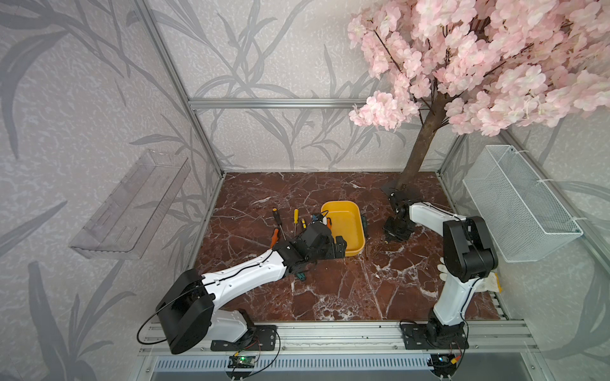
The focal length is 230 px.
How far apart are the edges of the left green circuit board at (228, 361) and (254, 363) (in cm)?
8.0
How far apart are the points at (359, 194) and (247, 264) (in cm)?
72.8
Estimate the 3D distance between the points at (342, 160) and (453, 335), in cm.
84.0
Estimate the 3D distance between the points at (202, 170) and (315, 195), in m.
0.554
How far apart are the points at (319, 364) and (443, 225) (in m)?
0.556
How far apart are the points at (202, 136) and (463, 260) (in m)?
1.085
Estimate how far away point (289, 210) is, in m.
1.075
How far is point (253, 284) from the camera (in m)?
0.507
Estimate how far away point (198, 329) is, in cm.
42.1
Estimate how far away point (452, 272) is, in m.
0.539
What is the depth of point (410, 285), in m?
0.858
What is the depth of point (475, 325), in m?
0.785
